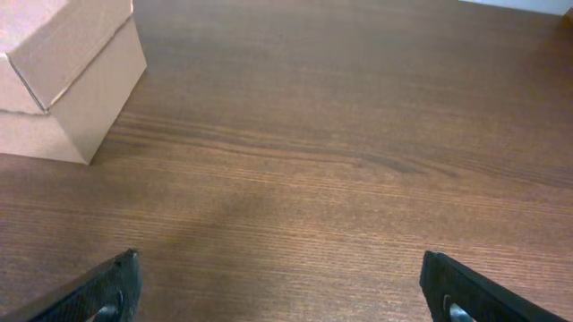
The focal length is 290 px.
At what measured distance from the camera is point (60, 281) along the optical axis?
18.1 cm

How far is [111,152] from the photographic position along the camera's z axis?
0.243 meters

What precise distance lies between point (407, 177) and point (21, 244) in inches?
11.83

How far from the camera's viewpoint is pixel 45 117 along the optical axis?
188 millimetres

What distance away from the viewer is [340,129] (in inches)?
11.56

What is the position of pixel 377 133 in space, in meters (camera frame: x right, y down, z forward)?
(0.095, -0.027, 0.296)

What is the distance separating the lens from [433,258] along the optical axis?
89 mm

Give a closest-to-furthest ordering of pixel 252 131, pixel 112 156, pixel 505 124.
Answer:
1. pixel 112 156
2. pixel 252 131
3. pixel 505 124

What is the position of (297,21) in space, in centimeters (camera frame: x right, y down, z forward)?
(2.0, -19.8, 41.5)

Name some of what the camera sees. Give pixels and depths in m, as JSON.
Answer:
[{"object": "container", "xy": [54, 72], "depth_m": 0.183}]

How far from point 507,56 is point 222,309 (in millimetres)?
511

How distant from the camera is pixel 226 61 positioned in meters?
0.339

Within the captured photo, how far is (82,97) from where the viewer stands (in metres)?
0.213

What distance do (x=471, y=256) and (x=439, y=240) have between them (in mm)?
26

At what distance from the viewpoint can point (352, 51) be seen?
384mm

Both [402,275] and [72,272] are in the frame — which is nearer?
[72,272]

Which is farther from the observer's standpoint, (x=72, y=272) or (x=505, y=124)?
(x=505, y=124)

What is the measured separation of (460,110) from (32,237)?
417 mm
